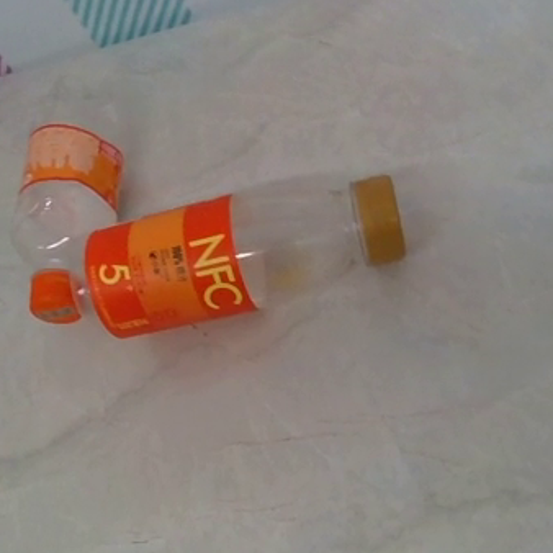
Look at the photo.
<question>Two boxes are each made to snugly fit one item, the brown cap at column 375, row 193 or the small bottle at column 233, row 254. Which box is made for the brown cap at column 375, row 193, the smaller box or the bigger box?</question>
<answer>the smaller box</answer>
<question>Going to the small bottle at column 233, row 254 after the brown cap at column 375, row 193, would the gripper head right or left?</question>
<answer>left</answer>
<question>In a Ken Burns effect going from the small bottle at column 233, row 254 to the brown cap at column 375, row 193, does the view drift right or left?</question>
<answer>right</answer>
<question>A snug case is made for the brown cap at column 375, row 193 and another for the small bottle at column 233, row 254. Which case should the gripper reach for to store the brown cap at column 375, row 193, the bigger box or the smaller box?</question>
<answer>the smaller box</answer>
